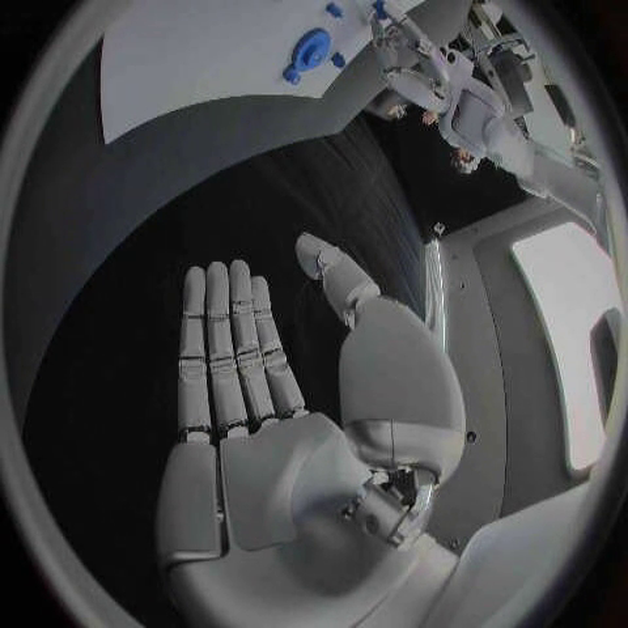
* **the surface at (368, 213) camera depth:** 59.9 in.
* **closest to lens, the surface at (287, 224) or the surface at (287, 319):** The surface at (287, 319).
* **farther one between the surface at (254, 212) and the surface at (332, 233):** The surface at (332, 233).
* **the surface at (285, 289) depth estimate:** 27.2 in.
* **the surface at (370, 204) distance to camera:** 64.0 in.
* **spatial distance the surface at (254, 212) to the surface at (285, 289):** 11.2 in.
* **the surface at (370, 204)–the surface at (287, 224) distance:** 49.6 in.
